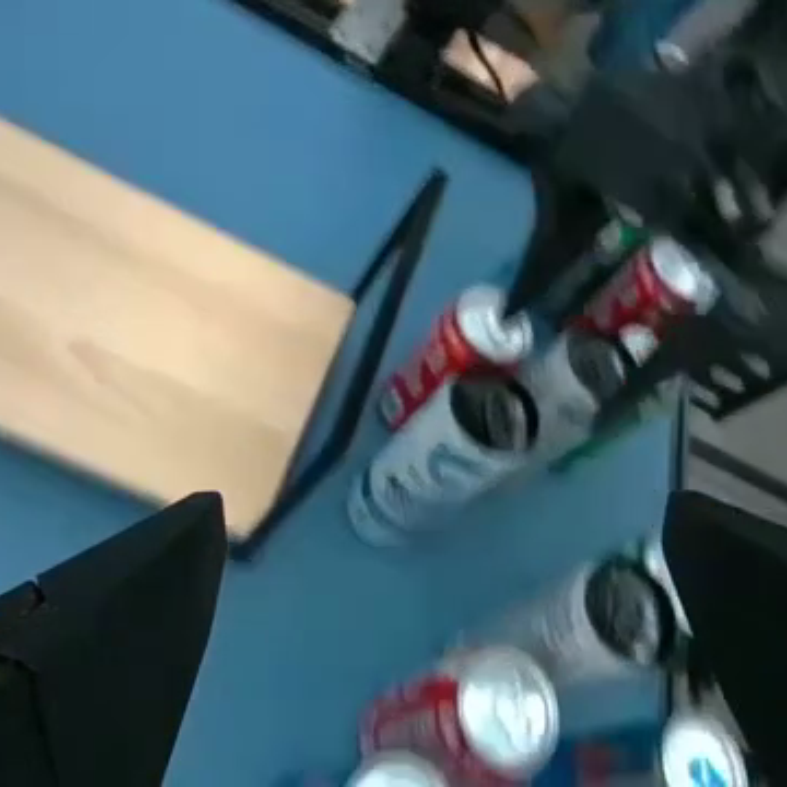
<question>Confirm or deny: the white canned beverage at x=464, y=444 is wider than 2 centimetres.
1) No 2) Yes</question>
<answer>2</answer>
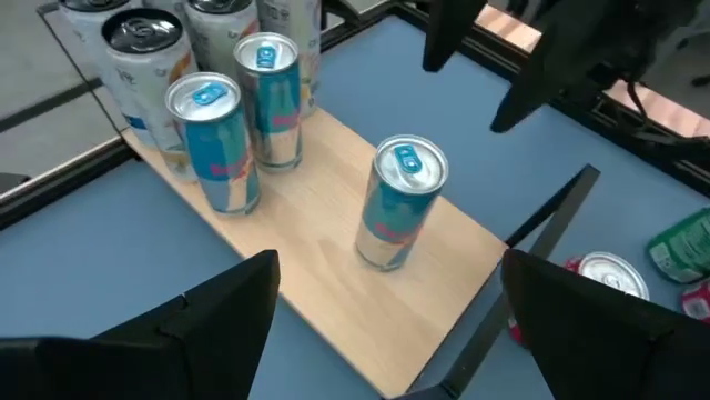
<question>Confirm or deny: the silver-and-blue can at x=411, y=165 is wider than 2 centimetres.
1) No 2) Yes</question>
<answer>2</answer>
